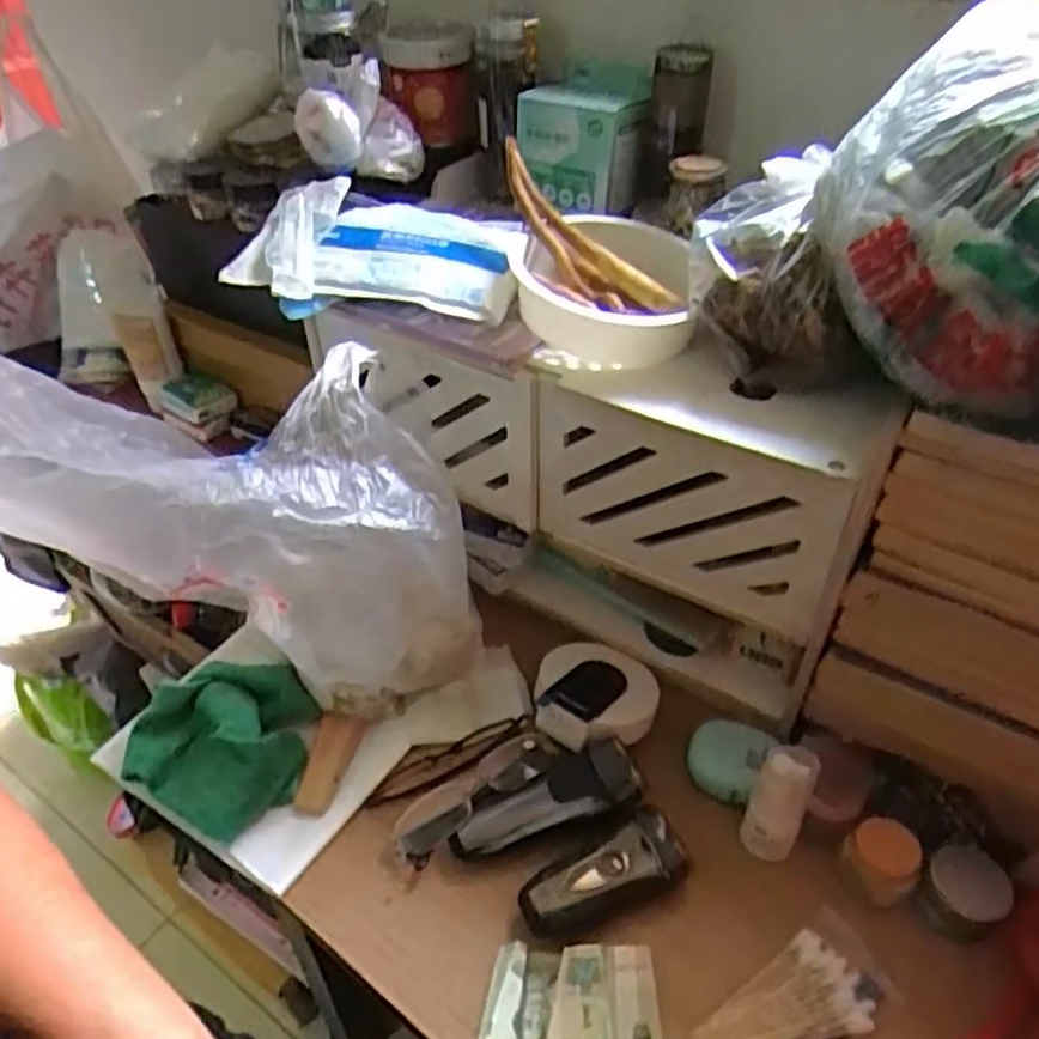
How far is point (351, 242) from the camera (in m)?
0.61
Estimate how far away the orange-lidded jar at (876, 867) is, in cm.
54.6
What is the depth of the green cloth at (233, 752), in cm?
61.2
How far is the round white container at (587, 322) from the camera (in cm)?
59.2
